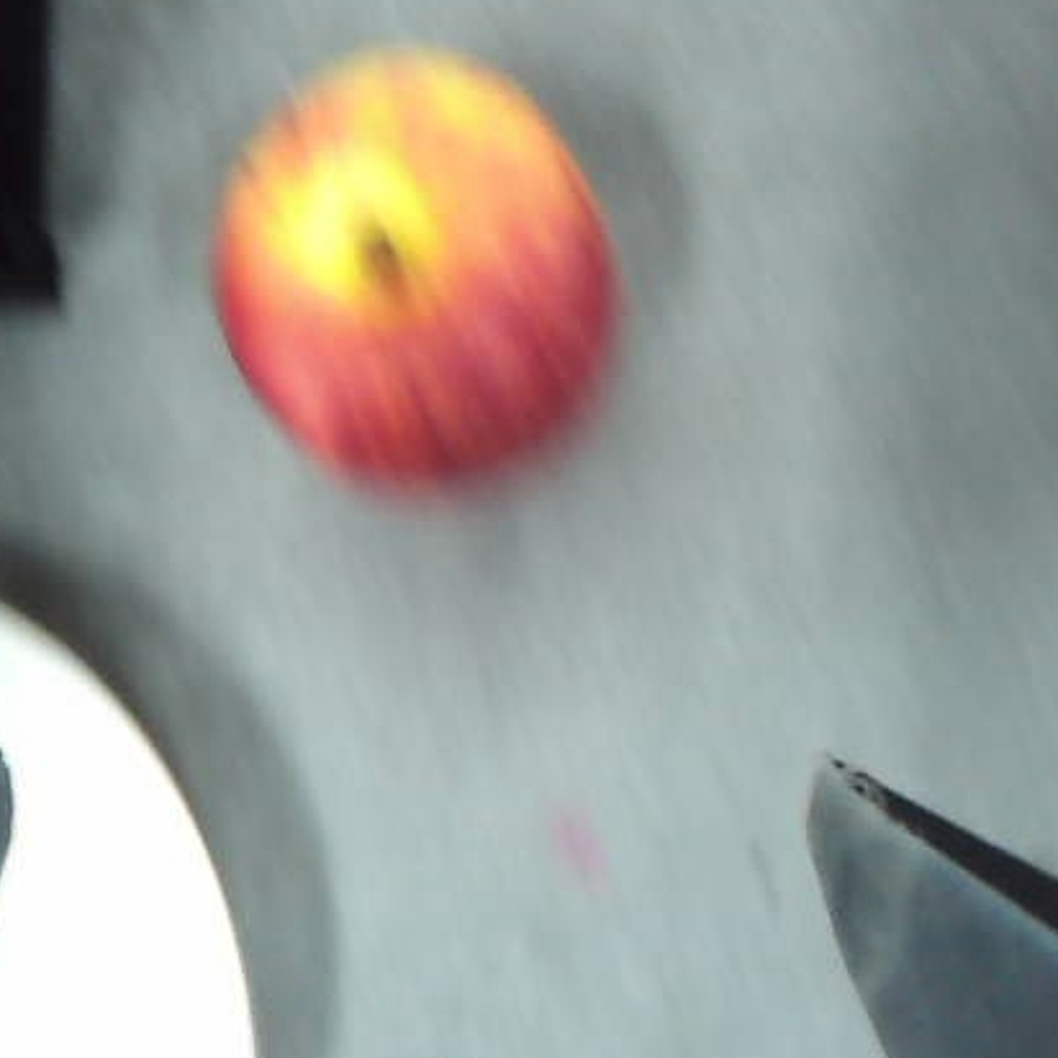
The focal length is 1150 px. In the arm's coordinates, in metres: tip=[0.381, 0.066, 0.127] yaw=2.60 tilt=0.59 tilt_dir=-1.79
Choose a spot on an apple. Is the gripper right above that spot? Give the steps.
Apple: at (417, 263)
Spot straight below the gripper: (540, 781)
Error right in the picture ≈ -0.013 m
Error up in the picture ≈ 0.086 m
Picture right, in the arm's axes = (cos(yaw), sin(yaw)) = (cos(2.60), sin(2.60)) = (-0.857, 0.516)
Picture up, in the arm's axes = (-sin(yaw), cos(yaw)) = (-0.516, -0.857)
Move = error right × picture right + error up × picture up = -0.013 × (-0.857, 0.516) + 0.086 × (-0.516, -0.857) = (-0.033, -0.080) m
Target = tip + move = (0.381, 0.066) + (-0.033, -0.080) = (0.348, -0.014) m
Distance to move = √((-0.033)² + (-0.080)²) = 0.087 m
Lined up (within 0.02 m)? 0.087 ≥ 0.02, so no
